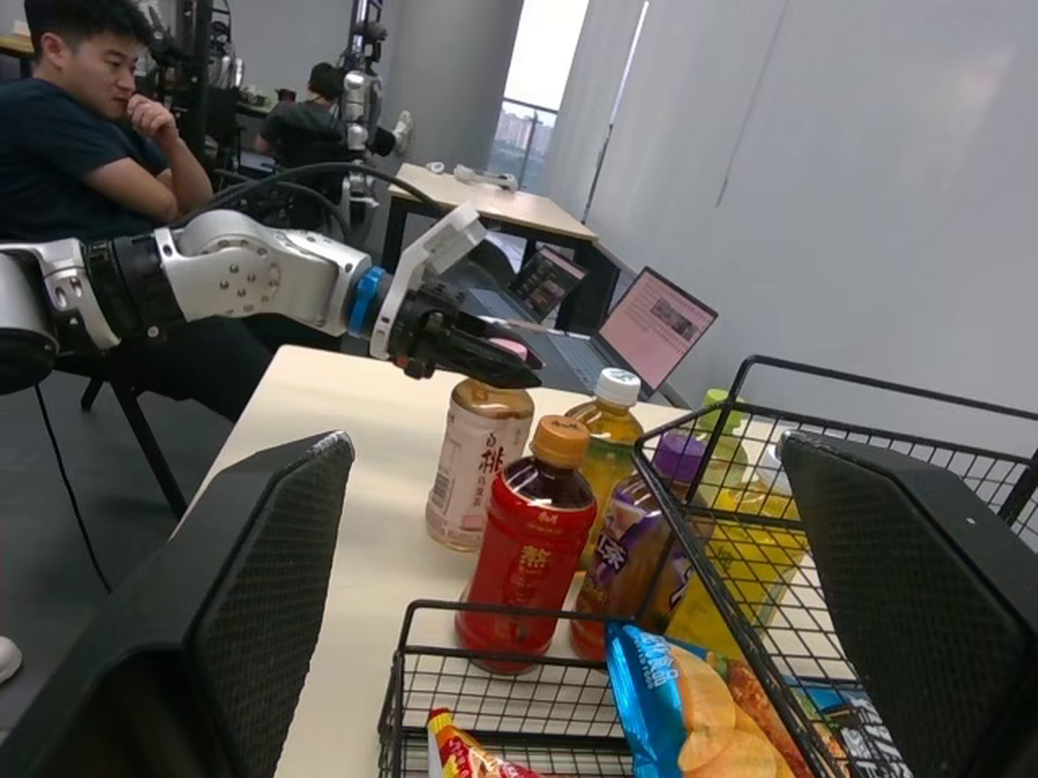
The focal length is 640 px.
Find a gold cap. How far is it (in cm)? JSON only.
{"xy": [560, 438], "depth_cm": 34.3}
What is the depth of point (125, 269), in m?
0.38
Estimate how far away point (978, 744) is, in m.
0.06
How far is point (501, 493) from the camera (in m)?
0.35
